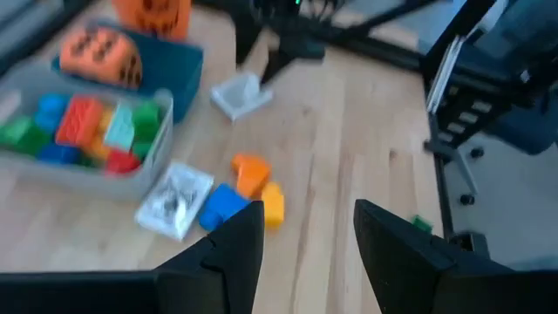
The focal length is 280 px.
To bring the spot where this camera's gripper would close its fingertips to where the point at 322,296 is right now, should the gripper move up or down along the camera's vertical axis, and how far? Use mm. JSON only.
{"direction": "down", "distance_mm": 156}

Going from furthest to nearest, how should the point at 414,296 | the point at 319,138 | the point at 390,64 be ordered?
the point at 390,64 > the point at 319,138 > the point at 414,296

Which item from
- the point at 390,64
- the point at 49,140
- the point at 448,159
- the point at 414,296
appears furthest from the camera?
the point at 390,64

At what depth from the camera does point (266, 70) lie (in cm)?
40.7

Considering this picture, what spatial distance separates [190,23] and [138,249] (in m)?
0.465

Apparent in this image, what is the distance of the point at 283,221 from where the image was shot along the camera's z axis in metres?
0.403

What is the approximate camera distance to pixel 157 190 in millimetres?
368

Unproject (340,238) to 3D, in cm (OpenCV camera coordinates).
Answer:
(8.6, 11.4, 40.8)

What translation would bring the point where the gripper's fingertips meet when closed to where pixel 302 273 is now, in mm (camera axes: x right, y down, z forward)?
(18, 130, 261)

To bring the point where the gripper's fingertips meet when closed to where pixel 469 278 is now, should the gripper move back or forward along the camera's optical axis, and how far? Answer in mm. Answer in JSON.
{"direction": "back", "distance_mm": 60}

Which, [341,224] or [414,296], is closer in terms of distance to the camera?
[414,296]

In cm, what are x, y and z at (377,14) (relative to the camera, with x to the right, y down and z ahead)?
(20.3, -30.6, 58.9)

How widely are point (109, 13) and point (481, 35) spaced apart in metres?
1.620

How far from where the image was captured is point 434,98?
60.6 cm

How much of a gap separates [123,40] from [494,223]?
188.4 centimetres

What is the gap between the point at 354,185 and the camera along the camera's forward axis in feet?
1.513

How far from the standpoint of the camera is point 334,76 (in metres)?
0.597

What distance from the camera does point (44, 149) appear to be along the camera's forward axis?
1.125 feet

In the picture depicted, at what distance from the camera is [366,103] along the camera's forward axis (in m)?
0.573

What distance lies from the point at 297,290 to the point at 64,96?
414 mm

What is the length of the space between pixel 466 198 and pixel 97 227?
173.8 cm

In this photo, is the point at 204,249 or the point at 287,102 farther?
the point at 287,102

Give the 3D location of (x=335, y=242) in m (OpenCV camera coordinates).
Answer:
(0.077, 0.117, 0.403)

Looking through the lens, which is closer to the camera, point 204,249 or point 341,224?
point 204,249

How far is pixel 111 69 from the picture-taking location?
0.388 metres

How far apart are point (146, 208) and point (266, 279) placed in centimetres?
17.6

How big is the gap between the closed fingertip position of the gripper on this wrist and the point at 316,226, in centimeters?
31.3
